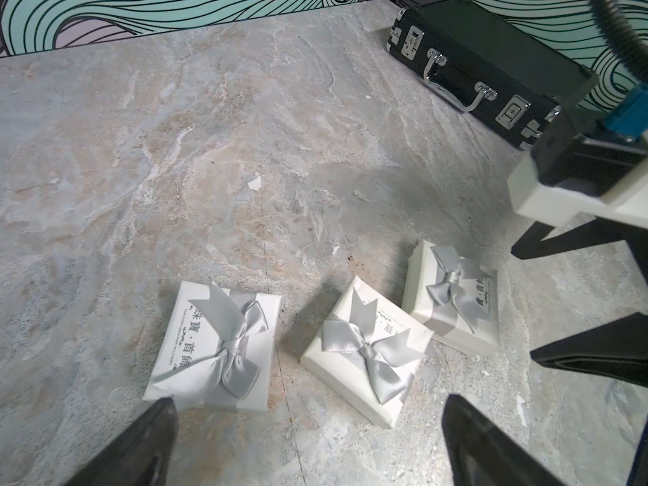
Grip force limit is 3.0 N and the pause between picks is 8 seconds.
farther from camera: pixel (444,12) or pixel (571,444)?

Pixel (444,12)

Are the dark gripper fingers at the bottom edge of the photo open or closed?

Open, spread wide apart.

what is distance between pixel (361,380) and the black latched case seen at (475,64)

464 millimeters

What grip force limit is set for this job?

The grip force limit is 3.0 N.

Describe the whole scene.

Small white boxes tied with silver-grey ribbon bows sit on a grey and tan marbled surface. A dark case with metal latches and a handle lies at the back, in front of a teal backdrop with black wavy lines. Part of another robot arm with black jaws comes in from the right.

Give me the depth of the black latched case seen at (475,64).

434 millimeters

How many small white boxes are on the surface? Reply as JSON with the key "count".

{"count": 3}

